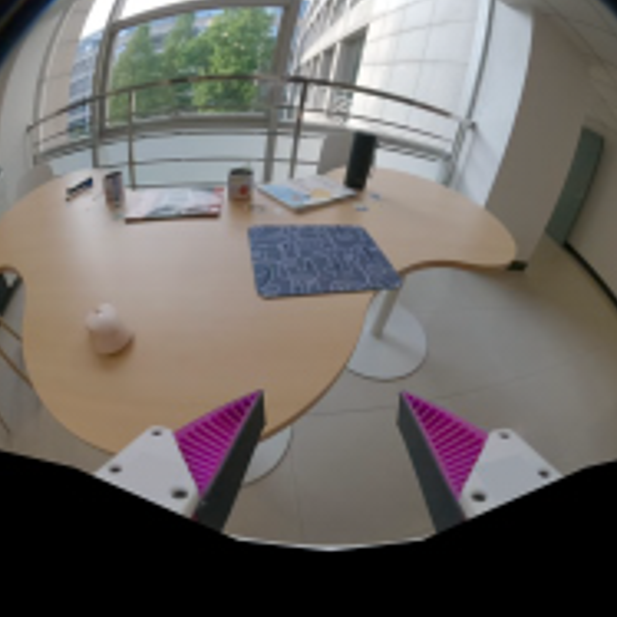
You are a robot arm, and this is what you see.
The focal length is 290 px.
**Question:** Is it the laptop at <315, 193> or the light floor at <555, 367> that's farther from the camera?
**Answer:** The light floor.

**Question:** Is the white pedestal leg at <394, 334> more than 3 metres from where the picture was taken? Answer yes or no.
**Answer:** No.

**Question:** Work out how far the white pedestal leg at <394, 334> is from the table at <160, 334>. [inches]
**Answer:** Around 51.4 inches.

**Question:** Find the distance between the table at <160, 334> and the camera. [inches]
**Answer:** Around 16.4 inches.

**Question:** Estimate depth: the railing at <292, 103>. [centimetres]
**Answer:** Around 165.9 centimetres.

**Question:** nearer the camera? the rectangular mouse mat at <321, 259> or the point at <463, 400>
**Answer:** The rectangular mouse mat at <321, 259>.

